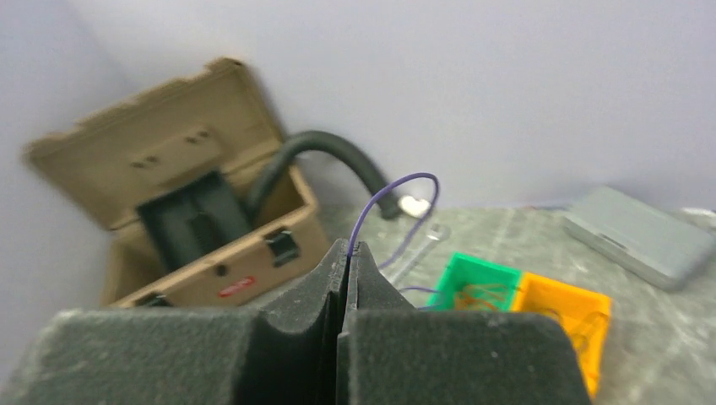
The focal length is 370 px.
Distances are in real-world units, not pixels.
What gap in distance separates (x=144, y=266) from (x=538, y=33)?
92.3cm

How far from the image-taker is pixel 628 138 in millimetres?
610

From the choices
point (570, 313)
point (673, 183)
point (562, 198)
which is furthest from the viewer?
point (562, 198)

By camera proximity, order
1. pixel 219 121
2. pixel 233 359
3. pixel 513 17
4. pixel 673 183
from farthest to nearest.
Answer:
pixel 219 121
pixel 673 183
pixel 513 17
pixel 233 359

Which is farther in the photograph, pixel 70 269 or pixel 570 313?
pixel 70 269

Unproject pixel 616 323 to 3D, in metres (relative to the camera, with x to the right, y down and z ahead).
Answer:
(0.393, 0.191, 0.565)

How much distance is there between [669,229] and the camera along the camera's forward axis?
23.47 inches

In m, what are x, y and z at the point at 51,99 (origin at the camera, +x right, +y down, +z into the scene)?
(-0.620, -0.199, 0.716)

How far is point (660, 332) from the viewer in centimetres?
54.0

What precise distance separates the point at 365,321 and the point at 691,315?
2.385ft

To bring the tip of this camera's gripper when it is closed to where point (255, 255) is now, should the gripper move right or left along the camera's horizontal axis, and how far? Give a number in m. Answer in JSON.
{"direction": "left", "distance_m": 0.207}

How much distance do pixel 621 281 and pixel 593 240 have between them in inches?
3.13

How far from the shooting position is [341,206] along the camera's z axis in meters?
0.937

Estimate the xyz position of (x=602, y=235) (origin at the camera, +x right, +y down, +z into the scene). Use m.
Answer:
(0.410, 0.060, 0.626)

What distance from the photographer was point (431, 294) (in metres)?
0.699

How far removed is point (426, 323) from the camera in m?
0.033

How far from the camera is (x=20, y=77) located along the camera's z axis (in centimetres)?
67.3

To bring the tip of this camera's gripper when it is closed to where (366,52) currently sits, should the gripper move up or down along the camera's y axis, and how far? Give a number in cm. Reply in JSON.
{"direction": "up", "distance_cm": 28.1}

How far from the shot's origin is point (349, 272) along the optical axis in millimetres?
106

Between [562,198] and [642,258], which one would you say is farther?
[562,198]

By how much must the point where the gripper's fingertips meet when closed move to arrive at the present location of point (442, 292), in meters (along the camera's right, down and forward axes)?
(0.137, 0.135, 0.465)

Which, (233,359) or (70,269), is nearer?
(233,359)

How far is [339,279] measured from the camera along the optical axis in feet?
0.323

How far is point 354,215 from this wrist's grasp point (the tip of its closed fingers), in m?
0.751

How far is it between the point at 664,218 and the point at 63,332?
0.789 m

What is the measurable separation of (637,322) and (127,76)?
1149mm

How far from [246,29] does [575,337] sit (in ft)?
2.550
